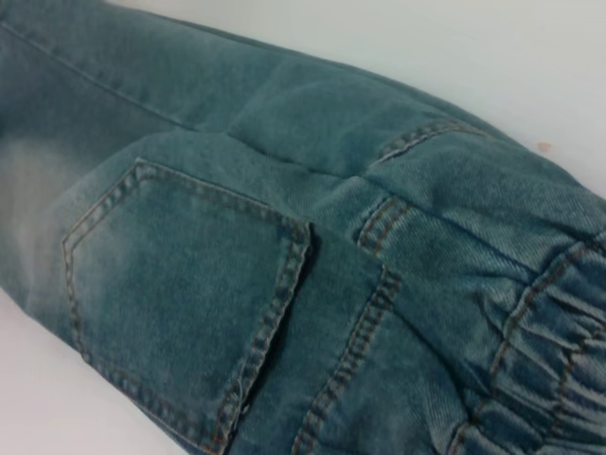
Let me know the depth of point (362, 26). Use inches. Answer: 12.9 in
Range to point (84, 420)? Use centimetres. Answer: 28.2 cm
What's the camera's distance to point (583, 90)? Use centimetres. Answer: 25.9 cm
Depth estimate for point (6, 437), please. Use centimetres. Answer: 29.5 cm
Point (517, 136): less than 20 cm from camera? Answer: No
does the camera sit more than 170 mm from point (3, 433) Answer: Yes
